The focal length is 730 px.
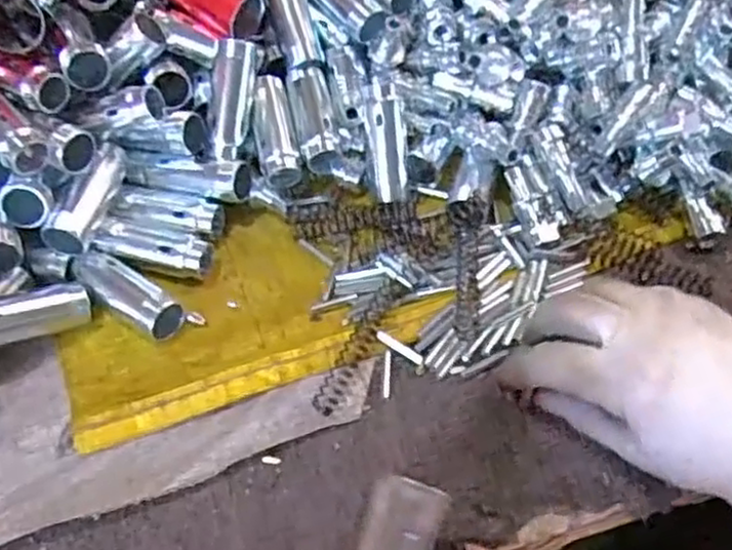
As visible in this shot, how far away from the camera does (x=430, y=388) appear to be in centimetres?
37.6

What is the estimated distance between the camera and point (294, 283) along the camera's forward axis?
41.7 centimetres

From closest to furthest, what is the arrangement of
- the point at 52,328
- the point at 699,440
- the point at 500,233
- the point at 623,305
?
the point at 699,440 → the point at 623,305 → the point at 52,328 → the point at 500,233

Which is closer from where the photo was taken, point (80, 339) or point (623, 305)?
point (623, 305)

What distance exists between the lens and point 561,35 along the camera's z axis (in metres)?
0.44

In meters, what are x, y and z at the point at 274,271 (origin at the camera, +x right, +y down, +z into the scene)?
(-0.053, -0.002, 0.426)

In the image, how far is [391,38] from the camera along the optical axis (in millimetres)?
458

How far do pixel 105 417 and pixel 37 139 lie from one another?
149 mm

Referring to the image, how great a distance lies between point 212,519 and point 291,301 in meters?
0.12

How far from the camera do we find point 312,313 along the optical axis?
15.70 inches

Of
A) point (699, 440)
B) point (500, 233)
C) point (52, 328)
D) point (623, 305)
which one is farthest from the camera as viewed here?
point (500, 233)

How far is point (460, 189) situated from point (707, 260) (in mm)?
149

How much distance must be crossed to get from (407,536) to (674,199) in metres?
0.28

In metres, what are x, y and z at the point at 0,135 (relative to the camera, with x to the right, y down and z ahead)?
(-0.188, -0.071, 0.376)

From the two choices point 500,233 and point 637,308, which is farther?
point 500,233

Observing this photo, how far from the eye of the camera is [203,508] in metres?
0.34

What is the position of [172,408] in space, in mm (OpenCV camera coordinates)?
(-97, 67, 368)

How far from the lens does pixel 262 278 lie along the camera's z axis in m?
0.42

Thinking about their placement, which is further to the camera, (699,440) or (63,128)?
(63,128)

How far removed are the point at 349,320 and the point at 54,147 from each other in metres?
0.18

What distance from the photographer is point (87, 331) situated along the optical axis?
40.1cm

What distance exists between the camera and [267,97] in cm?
45.3

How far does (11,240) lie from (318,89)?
0.20 m
